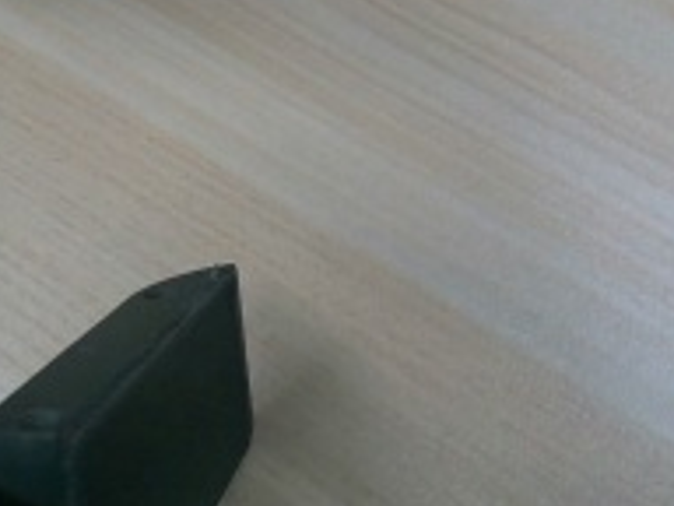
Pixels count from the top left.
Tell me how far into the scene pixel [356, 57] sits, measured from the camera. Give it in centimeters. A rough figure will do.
From the lens, pixel [356, 57] is about 13 cm away.
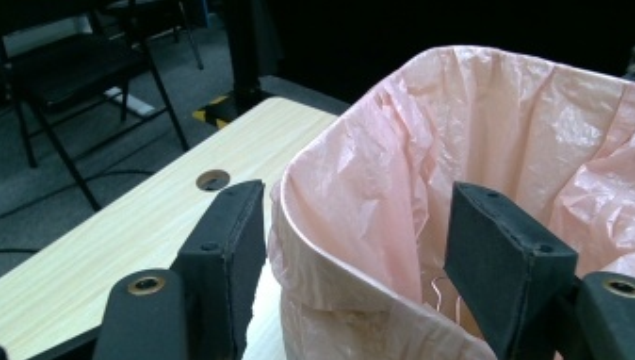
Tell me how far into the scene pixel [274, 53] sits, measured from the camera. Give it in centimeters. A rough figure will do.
From the lens, pixel [274, 53] is about 175 cm away.
